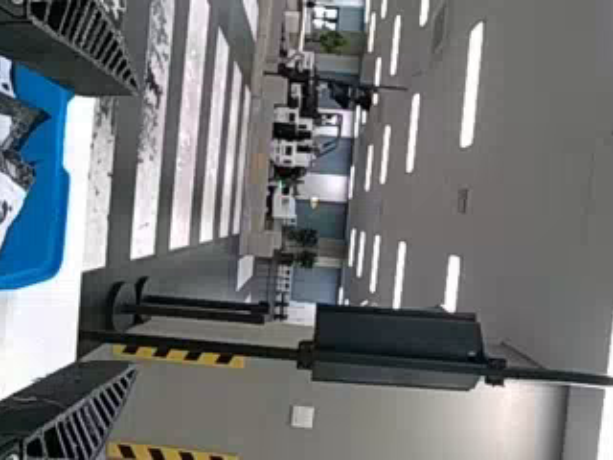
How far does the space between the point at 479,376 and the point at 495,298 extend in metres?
1.89

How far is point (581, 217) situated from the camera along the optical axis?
240.4 centimetres

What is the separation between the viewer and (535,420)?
93.56 inches

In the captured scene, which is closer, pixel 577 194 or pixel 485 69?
pixel 577 194

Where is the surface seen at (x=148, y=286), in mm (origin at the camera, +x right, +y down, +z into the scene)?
(-1065, 380, 2764)

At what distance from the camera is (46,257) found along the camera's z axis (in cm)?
43.5

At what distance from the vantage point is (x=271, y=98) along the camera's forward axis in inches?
262.54

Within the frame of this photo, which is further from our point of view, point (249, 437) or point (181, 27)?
point (181, 27)

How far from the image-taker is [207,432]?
2376mm

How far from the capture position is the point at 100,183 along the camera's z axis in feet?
6.74

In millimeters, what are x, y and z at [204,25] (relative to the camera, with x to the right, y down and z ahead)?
(-887, -1764, 3529)

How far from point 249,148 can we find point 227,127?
1784mm

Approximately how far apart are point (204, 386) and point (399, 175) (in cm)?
543.3

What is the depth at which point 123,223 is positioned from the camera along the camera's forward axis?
235.4 centimetres

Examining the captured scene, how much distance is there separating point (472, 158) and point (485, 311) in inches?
58.83

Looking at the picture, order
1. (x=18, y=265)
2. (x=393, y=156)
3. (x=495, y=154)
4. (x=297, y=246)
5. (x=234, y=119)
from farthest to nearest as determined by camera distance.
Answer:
1. (x=297, y=246)
2. (x=393, y=156)
3. (x=234, y=119)
4. (x=495, y=154)
5. (x=18, y=265)

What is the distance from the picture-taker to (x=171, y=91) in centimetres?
292.6

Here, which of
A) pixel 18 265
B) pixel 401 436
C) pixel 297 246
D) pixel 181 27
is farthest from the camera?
pixel 297 246

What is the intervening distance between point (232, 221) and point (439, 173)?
2.72 m

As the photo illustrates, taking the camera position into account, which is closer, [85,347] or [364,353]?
[364,353]

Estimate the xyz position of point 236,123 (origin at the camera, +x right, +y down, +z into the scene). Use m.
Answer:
(-0.907, -1.376, 5.324)

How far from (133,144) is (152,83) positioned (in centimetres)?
47.1

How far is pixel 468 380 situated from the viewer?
171.3cm
